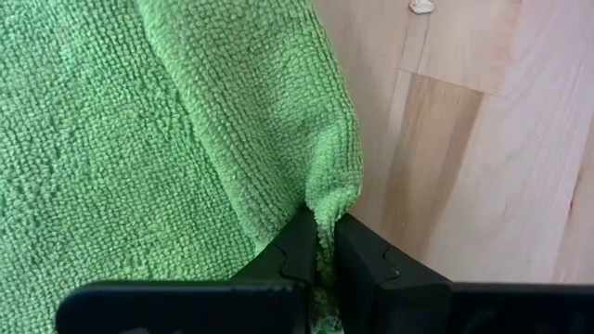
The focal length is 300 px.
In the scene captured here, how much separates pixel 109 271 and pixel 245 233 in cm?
4.9

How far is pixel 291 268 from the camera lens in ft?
0.205

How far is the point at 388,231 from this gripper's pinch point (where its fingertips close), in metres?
0.023

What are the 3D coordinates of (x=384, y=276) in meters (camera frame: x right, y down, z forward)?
(0.017, 0.021, 0.061)

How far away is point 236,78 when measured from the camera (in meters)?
0.091

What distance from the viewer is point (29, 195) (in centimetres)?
9.5

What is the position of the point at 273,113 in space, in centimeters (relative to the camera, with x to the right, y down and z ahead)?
(-0.8, -1.8, 9.4)

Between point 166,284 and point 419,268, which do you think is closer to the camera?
point 166,284

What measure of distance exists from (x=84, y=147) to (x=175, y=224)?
1.46 inches

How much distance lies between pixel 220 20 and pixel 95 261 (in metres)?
0.089

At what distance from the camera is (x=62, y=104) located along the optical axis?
0.301 feet

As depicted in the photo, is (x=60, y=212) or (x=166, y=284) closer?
(x=166, y=284)

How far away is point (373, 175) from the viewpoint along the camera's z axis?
108 mm

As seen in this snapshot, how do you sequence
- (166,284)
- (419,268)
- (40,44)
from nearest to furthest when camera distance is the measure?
(166,284), (419,268), (40,44)

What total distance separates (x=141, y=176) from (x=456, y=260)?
11.7 cm

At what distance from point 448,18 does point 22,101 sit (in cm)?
13.8

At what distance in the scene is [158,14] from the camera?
85 millimetres

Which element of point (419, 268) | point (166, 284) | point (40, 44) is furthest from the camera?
point (40, 44)

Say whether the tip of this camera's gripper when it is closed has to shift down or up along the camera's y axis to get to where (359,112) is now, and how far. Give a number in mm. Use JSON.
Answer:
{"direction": "up", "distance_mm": 39}

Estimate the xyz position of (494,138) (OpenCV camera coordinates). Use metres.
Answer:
(0.070, -0.011, 0.107)

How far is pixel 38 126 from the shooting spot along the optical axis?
9.2 cm

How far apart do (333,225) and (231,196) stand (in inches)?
1.31

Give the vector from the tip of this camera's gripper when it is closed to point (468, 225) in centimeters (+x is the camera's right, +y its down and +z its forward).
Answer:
(5.3, 0.2, 0.3)

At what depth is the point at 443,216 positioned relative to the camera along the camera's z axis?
0.111 meters

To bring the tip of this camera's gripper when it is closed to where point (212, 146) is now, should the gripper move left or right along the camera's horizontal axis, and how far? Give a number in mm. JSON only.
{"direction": "left", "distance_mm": 37}

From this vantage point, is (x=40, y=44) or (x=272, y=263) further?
(x=40, y=44)

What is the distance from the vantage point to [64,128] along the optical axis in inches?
3.66
